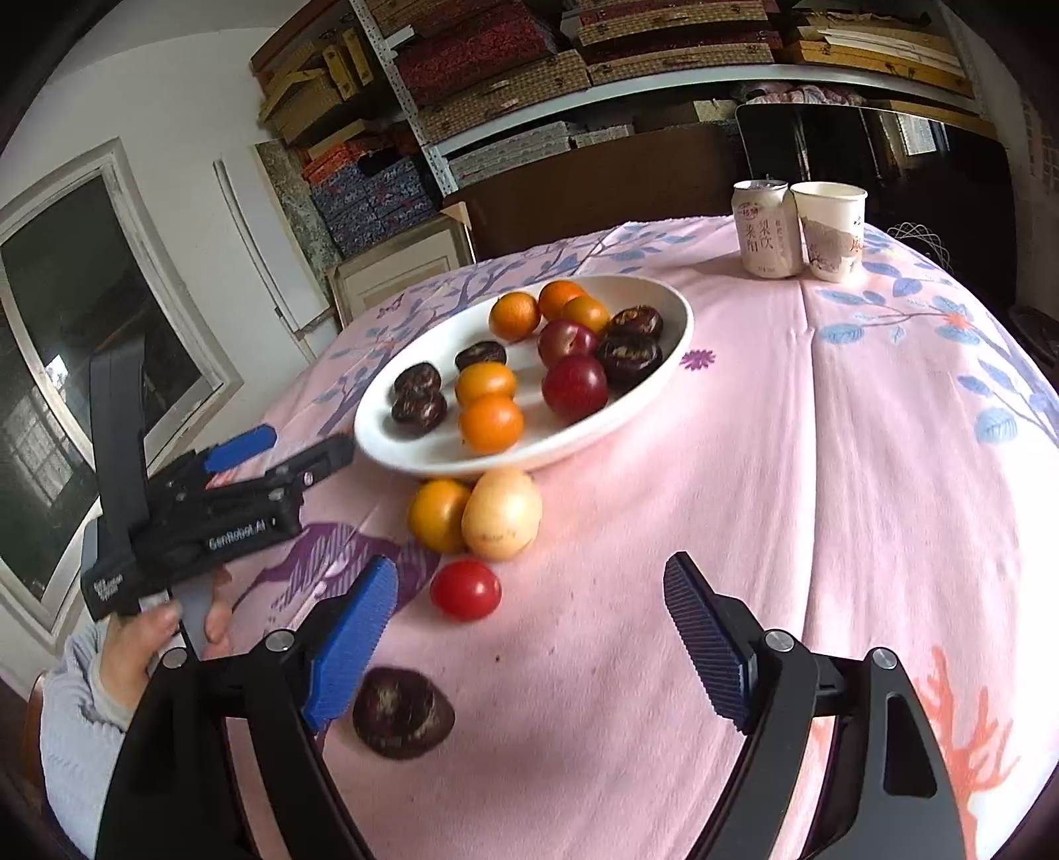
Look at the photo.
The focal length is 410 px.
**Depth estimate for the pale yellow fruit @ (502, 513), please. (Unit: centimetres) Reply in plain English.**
Along the camera's viewing axis, the pale yellow fruit @ (502, 513) is 17.6 cm out.

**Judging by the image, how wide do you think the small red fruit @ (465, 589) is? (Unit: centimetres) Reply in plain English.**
To grasp the small red fruit @ (465, 589), the gripper must open about 2.8 cm.

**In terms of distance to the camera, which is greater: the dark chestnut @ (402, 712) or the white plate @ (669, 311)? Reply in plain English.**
In terms of distance to the camera, between the dark chestnut @ (402, 712) and the white plate @ (669, 311) the larger belongs to the white plate.

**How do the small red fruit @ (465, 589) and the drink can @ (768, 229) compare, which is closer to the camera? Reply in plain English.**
Looking at the small red fruit @ (465, 589) and the drink can @ (768, 229), what sits nearer the lens is the small red fruit.

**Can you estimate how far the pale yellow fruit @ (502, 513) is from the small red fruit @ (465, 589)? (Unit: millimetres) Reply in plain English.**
Measured point to point, the small red fruit @ (465, 589) and the pale yellow fruit @ (502, 513) are 37 mm apart.

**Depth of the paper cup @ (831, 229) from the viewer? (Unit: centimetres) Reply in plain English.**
The camera is separated from the paper cup @ (831, 229) by 23.3 cm.

